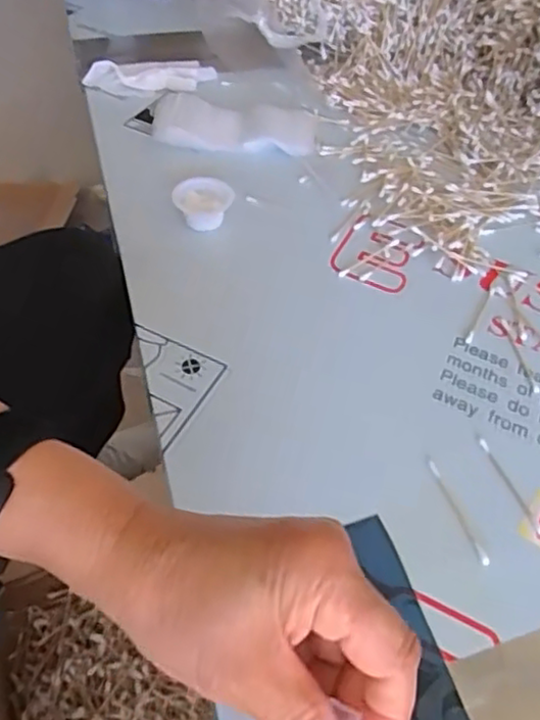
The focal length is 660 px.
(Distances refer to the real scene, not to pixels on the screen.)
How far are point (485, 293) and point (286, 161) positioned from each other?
0.806 feet

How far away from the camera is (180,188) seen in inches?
23.33

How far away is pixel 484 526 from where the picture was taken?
0.442m

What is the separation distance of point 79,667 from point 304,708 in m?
0.587

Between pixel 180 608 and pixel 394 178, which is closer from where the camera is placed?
pixel 180 608

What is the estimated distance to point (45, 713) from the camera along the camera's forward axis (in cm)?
73.3

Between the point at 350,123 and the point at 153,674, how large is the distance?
0.625 m

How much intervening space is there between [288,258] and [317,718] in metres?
0.399

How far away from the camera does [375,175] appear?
651 millimetres

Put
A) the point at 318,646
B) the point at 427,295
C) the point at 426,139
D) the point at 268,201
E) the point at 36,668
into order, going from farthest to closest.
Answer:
the point at 36,668
the point at 426,139
the point at 268,201
the point at 427,295
the point at 318,646

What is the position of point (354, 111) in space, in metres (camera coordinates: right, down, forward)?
(0.097, -0.284, 0.719)

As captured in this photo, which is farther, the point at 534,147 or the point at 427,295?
the point at 534,147

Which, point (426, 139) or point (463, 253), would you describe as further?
point (426, 139)

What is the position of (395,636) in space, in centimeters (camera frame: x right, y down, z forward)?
(4.4, 9.3, 24.4)

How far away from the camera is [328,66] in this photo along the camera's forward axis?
79.3 cm

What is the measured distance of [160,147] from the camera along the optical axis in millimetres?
672

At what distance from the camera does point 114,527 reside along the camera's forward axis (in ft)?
0.848

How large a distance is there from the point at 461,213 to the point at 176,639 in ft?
1.589

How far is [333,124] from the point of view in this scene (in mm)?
707

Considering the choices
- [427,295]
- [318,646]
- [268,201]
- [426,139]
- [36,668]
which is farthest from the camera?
[36,668]

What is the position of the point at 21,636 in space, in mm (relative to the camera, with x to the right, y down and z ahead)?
(-274, 300, 811)

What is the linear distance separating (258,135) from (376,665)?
0.559 meters

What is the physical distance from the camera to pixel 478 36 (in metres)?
0.747
